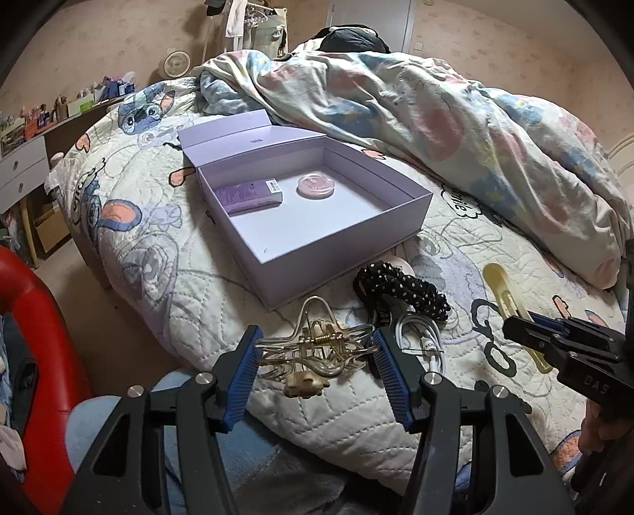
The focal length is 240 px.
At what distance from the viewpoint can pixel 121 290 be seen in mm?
244

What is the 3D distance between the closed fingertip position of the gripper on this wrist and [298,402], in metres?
0.071

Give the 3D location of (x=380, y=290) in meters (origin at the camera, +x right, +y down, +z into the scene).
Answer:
(0.056, 0.020, 0.207)

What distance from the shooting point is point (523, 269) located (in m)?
0.298

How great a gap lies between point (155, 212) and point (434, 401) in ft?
1.163

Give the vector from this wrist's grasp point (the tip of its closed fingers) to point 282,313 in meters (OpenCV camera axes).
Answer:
(-0.029, 0.004, 0.076)

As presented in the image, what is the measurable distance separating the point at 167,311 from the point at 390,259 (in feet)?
0.739

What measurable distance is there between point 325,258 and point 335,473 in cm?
18.9

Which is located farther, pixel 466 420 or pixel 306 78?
pixel 306 78

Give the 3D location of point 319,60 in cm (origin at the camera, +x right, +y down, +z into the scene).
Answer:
(1.1, -60.9, 51.8)

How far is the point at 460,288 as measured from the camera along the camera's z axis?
0.849ft

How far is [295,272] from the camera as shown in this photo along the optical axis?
198mm

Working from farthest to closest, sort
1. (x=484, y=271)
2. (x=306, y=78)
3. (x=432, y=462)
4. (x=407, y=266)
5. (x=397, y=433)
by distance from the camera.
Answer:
(x=306, y=78) → (x=407, y=266) → (x=484, y=271) → (x=397, y=433) → (x=432, y=462)

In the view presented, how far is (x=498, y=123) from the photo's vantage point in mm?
346

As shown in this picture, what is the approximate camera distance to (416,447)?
0.133m

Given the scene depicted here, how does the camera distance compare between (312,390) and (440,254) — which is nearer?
(312,390)

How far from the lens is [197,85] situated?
62.1 cm

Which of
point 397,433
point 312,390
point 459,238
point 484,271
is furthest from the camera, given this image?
point 459,238

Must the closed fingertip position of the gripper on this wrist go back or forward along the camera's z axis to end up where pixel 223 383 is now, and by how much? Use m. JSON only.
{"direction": "back", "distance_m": 0.056}

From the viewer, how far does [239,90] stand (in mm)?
599

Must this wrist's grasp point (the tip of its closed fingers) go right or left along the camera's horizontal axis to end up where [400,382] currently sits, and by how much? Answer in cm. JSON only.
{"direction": "right", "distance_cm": 3.0}

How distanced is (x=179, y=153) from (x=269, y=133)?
196 mm

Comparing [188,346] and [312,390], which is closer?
[312,390]

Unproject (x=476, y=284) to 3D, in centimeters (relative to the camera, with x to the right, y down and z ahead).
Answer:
(20.9, 2.1, 26.9)

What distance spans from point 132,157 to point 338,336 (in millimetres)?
574

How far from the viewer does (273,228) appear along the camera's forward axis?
28.5 cm

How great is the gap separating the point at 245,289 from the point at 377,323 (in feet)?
0.397
